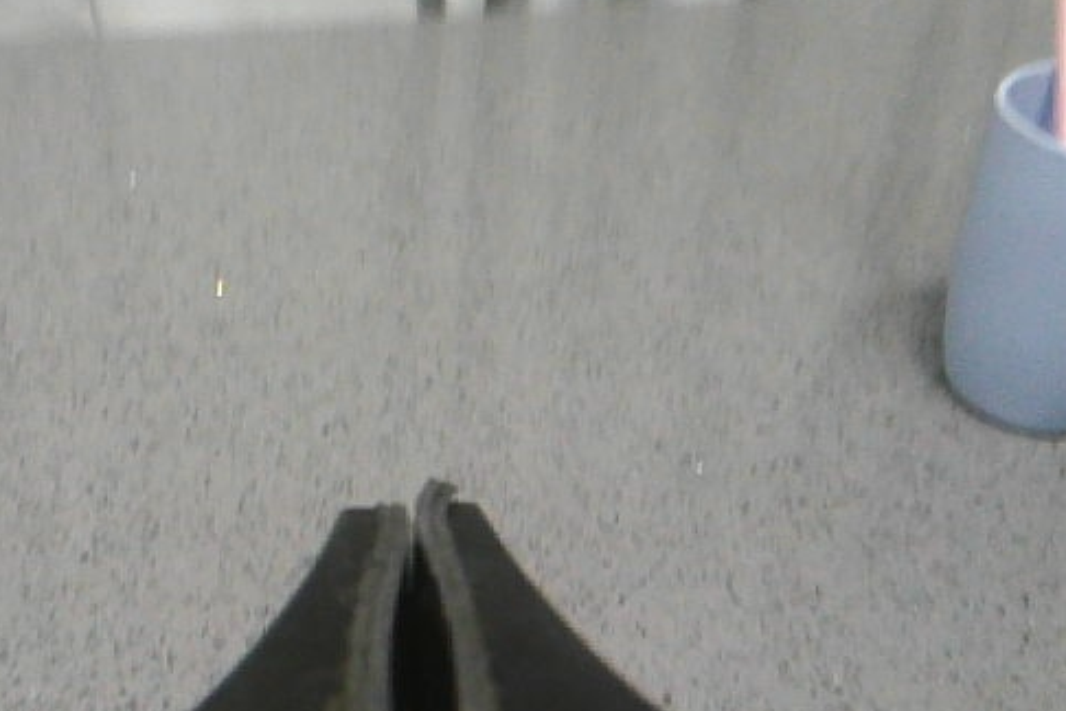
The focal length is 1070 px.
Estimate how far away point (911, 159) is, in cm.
52.7
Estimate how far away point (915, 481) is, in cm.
35.2
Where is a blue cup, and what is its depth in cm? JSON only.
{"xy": [1027, 297], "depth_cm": 34.3}
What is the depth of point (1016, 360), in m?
0.356
